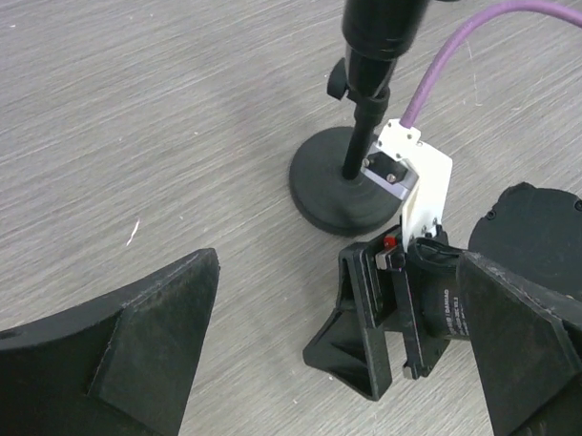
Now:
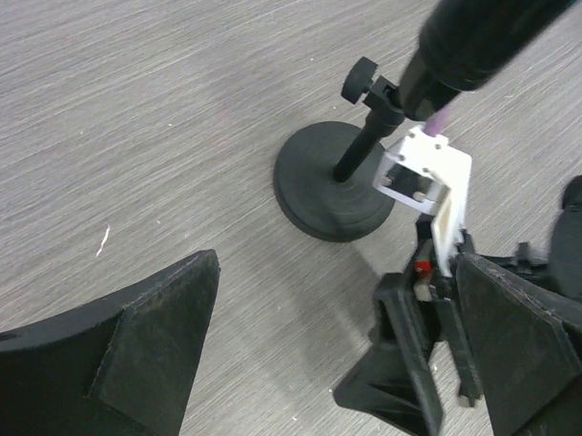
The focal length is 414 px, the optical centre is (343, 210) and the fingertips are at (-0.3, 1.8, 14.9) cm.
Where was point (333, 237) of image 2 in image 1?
[344, 230]
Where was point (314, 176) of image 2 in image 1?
[325, 176]
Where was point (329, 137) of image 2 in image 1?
[336, 141]
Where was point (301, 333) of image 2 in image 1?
[304, 323]
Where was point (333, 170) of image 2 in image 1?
[341, 169]
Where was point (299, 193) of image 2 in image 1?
[312, 191]
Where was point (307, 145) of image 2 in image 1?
[317, 149]
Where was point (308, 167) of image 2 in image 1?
[319, 168]
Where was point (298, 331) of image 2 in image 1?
[302, 321]
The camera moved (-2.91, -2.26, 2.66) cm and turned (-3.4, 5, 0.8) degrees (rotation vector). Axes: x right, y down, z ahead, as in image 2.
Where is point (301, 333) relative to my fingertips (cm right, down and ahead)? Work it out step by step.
In image 1: (304, 323)
Lens distortion: small
With the camera's turn undone = (304, 323) rotated by (3.4, -5, -0.8) degrees = (269, 299)
Parallax in y = 299 − 333 = -34 px
Pixels from centre = 299 − 210 = 89 px
Depth = (focal length × move down − pixels from centre × move ahead) / parallax = (414 × (-2.26) − 89 × 2.66) / (-34) = (-935.64 − 236.74) / (-34) = -1172.38 / (-34) = 34.5 cm
Right of the camera = (x − centre x) × depth / focal length = (301 − 343) × 34.5 / 414 = -3.5 cm
Down from the camera = (y − centre y) × depth / focal length = (333 − 210) × 34.5 / 414 = 10.2 cm
Offset = (right, down, depth) − fingertips = (-3.5, 10.2, 34.5) − (-0.3, 1.8, 14.9) = (-3.2, 8.4, 19.6) cm
Between the fingers? no
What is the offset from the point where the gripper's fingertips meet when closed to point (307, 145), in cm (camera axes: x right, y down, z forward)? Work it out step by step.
In image 1: (317, 149)
Lens distortion: small
With the camera's turn undone = (317, 149) rotated by (3.4, -5, -0.8) degrees = (279, 124)
Parallax in x = 279 − 307 = -28 px
Pixels from centre = 279 − 343 = -64 px
Depth = (focal length × move right − pixels from centre × move ahead) / parallax = (414 × (-2.91) − (-64) × 2.66) / (-28) = (-1204.74 − (-170.24)) / (-28) = -1034.5 / (-28) = 36.9 cm
Right of the camera = (x − centre x) × depth / focal length = (307 − 343) × 36.9 / 414 = -3.2 cm
Down from the camera = (y − centre y) × depth / focal length = (145 − 210) × 36.9 / 414 = -5.8 cm
Offset = (right, down, depth) − fingertips = (-3.2, -5.8, 36.9) − (-0.3, 1.8, 14.9) = (-2.9, -7.6, 22.0) cm
Between the fingers? no
